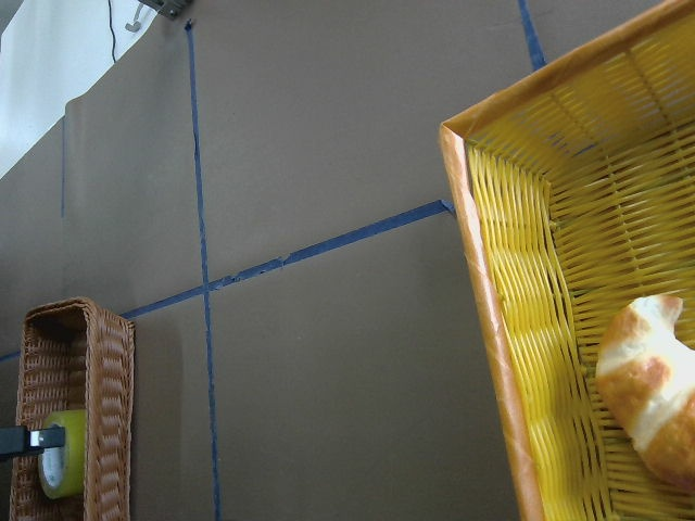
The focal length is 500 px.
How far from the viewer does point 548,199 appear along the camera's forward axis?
0.327m

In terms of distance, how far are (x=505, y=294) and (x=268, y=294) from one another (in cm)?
27.5

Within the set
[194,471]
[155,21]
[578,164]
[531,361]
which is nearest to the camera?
[531,361]

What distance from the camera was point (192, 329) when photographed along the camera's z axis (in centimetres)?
57.8

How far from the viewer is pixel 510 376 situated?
10.66 inches

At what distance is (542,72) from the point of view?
275mm

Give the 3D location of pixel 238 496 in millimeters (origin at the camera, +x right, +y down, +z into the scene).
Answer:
(-109, 236, 497)

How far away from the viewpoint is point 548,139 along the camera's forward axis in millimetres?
307

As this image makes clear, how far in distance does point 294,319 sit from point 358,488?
0.157 metres

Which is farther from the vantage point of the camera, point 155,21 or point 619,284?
point 155,21

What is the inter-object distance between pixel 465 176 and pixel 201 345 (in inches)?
15.06

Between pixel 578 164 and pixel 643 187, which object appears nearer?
pixel 643 187

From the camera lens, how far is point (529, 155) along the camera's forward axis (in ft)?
1.038

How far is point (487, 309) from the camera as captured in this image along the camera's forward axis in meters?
0.279

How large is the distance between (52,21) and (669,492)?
1549 mm

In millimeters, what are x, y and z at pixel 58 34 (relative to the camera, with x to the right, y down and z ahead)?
(-717, -555, 1232)

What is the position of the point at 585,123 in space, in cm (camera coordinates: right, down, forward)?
(14.0, -8.0, 29.7)

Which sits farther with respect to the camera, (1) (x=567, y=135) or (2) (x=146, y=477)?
(2) (x=146, y=477)

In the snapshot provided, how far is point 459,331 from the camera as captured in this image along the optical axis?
364mm

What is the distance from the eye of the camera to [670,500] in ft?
0.886

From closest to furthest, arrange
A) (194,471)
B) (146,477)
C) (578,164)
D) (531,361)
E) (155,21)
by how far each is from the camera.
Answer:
(531,361), (578,164), (194,471), (146,477), (155,21)

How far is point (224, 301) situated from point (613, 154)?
1.299 ft

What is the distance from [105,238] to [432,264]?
0.557m
